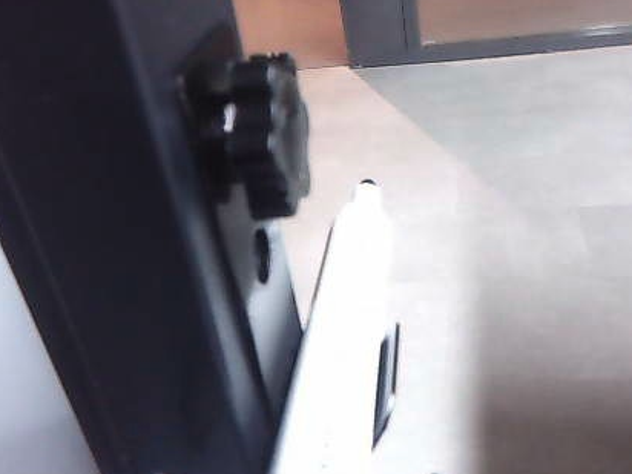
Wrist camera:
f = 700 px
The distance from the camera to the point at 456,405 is 1.258 m.
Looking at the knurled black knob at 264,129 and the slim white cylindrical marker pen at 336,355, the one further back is the slim white cylindrical marker pen.
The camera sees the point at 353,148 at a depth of 2.261 m.
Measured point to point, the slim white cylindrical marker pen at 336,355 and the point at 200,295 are 0.035 m apart.
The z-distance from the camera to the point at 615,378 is 1.241 m.
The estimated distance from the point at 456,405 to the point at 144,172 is 1.244 m.
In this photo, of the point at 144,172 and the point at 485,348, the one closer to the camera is the point at 144,172.
